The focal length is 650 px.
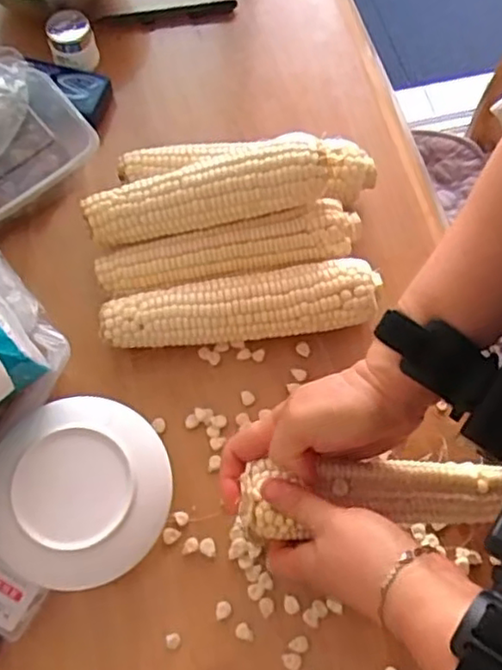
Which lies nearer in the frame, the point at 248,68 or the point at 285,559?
the point at 285,559

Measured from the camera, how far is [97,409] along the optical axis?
0.444m

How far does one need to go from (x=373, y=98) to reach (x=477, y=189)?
0.311 metres

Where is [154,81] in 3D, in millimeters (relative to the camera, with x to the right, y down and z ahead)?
(-93, -246, 626)

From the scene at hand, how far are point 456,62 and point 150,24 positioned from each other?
1.303m

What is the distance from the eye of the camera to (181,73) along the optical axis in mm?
633

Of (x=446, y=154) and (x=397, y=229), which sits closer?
(x=397, y=229)

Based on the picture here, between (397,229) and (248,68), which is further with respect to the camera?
(248,68)

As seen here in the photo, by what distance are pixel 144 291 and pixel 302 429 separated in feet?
0.661

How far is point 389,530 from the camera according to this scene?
1.133 ft

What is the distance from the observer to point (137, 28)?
25.14 inches

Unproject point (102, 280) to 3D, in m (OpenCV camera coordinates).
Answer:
(-0.117, -0.043, 0.513)

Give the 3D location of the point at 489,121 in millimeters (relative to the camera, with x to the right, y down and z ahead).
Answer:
(342, -306, 935)

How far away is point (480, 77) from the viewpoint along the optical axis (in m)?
1.554

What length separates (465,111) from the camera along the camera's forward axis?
5.063ft

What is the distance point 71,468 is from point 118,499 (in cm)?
3.7

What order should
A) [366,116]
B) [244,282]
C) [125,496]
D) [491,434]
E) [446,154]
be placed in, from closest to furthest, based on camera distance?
[491,434], [125,496], [244,282], [366,116], [446,154]

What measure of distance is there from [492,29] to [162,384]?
1.678m

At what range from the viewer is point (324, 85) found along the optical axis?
2.029 feet

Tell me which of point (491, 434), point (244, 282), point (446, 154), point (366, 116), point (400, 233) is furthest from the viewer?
point (446, 154)

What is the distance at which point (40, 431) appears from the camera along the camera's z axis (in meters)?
0.432

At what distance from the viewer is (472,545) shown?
47.6 centimetres

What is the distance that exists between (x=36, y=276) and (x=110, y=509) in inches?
8.93
